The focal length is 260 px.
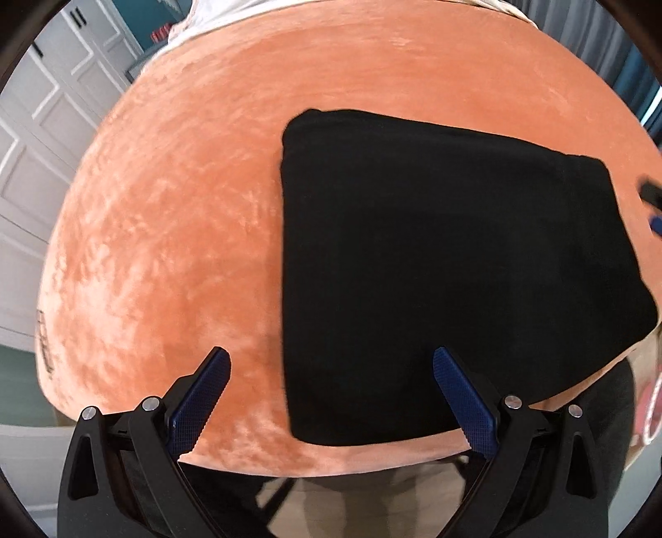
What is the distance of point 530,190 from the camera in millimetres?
156

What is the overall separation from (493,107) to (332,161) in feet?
0.768

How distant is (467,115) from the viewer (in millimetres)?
214

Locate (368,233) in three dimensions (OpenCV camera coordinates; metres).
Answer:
(0.023, -0.028, 0.163)

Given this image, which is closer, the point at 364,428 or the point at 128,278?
the point at 364,428

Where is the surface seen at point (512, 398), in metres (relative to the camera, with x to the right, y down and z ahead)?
(0.061, 0.041, 0.064)

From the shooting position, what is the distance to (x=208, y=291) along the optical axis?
0.632 feet

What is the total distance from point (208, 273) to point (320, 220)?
0.343ft

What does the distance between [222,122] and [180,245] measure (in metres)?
0.181

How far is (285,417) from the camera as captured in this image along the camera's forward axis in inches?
6.30

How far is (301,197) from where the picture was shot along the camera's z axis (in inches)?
7.19

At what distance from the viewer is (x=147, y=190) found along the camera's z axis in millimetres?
252

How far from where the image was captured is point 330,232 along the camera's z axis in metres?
0.169

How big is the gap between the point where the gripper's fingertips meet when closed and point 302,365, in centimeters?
3.8

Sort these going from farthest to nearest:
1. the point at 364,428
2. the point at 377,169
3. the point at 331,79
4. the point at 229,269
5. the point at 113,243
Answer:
the point at 331,79, the point at 113,243, the point at 229,269, the point at 377,169, the point at 364,428

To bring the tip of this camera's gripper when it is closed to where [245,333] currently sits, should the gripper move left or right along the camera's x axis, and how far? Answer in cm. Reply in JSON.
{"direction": "left", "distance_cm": 6.4}

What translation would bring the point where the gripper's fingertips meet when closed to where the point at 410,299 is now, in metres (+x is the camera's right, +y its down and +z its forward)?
(0.047, -0.022, 0.019)

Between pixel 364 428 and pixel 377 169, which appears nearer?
pixel 364 428

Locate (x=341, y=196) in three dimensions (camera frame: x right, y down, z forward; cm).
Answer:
(0.6, -5.7, 17.3)

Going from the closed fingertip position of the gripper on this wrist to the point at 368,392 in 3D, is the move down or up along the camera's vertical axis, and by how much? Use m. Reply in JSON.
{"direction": "down", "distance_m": 0.034}

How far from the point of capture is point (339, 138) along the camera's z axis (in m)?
0.186

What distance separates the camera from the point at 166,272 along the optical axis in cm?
20.5

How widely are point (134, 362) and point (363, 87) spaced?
39.2 centimetres

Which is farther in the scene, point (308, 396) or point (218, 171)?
point (218, 171)

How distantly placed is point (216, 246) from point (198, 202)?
6.3cm

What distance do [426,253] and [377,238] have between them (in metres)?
0.033

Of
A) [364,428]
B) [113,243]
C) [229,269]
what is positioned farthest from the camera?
[113,243]
